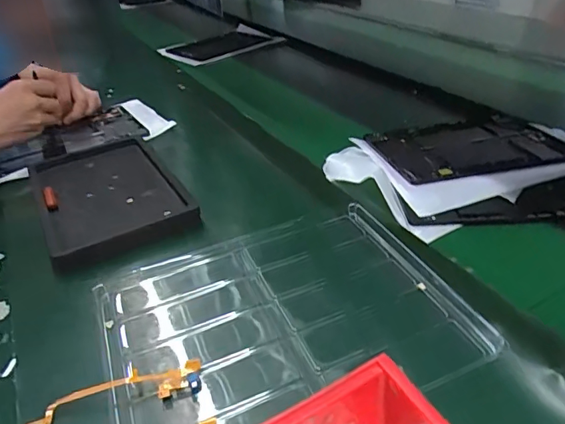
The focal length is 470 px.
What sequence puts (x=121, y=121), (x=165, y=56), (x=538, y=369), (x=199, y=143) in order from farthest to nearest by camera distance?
(x=165, y=56) > (x=199, y=143) > (x=121, y=121) > (x=538, y=369)

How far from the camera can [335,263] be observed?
44.3 cm

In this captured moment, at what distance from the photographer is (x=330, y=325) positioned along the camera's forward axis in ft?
1.258

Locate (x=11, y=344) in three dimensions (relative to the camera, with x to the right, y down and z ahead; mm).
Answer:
(-227, 111, 402)

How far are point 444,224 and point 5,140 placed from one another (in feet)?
2.086

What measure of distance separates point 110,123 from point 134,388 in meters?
0.607

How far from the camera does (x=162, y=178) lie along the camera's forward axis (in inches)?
23.46

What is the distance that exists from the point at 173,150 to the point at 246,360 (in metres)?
0.507

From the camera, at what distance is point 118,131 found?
31.82 inches

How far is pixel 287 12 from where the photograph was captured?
233.2 cm

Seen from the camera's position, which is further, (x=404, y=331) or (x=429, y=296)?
(x=429, y=296)

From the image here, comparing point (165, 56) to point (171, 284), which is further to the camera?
point (165, 56)

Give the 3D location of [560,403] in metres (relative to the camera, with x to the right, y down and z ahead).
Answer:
(0.183, 0.126, 0.311)

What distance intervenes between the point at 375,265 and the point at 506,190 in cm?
21.6

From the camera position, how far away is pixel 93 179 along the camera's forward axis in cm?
62.8

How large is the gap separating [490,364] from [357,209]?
0.711 ft

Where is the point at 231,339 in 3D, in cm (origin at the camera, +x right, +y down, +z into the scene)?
(-4.1, 10.1, 38.0)

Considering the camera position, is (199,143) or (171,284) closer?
(171,284)

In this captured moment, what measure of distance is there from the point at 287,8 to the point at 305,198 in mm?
2007

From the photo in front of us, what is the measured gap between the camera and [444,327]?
37.1 cm

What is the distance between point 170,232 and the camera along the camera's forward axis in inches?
19.96

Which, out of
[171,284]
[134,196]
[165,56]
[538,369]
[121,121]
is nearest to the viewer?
[538,369]

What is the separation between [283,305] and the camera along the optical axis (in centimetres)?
40.8
